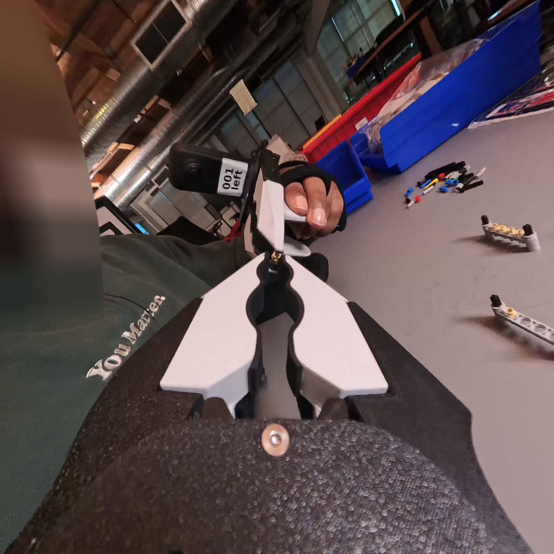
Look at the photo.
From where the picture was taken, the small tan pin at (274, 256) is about 0.14 m away.
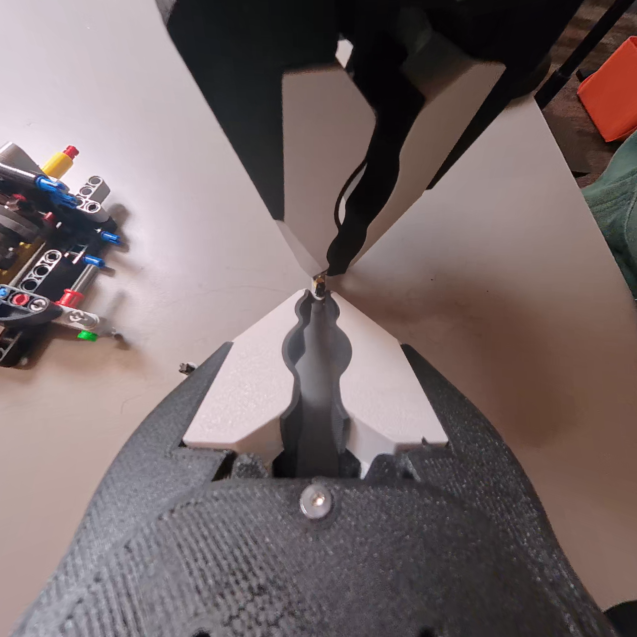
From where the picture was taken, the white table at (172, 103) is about 0.19 m away.
